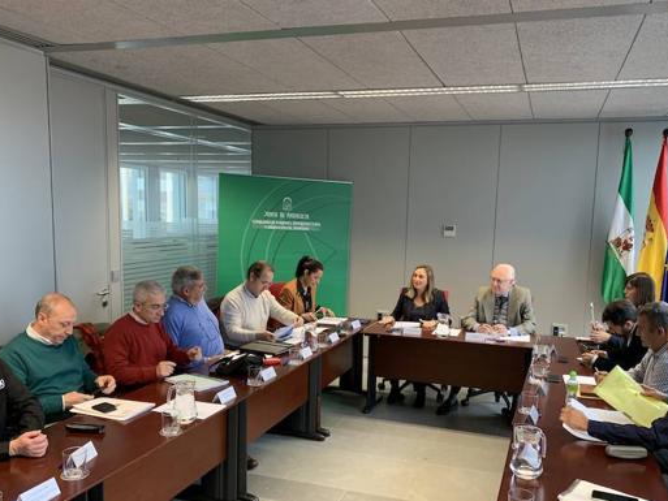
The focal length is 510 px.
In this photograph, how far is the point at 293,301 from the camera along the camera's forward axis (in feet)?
15.1

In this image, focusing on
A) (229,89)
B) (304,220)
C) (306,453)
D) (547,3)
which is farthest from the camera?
(304,220)

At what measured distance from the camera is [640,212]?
513 cm

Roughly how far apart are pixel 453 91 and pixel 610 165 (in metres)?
2.18

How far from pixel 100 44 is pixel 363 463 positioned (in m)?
3.16

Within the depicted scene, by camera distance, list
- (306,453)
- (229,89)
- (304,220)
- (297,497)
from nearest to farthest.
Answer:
(297,497) < (306,453) < (229,89) < (304,220)

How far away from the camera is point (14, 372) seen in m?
2.48

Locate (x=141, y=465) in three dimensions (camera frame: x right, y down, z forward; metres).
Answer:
(-0.75, 0.84, 2.02)

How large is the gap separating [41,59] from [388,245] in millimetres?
3898

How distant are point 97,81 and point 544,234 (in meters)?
4.52

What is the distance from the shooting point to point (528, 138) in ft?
17.9

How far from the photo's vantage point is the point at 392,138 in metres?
5.93

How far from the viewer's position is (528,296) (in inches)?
172

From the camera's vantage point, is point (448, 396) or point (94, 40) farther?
point (448, 396)

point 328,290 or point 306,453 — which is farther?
point 328,290

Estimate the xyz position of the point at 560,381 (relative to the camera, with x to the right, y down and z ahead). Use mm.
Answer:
(1305, 757, 2934)

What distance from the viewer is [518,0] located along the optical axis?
2289 mm

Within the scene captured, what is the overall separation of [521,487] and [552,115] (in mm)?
4266

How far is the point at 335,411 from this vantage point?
4356 millimetres

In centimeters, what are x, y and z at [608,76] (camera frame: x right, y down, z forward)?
(191, -121, 353)

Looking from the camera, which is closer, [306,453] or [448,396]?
[306,453]

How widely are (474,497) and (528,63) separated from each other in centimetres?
270

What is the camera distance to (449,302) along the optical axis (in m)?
5.84
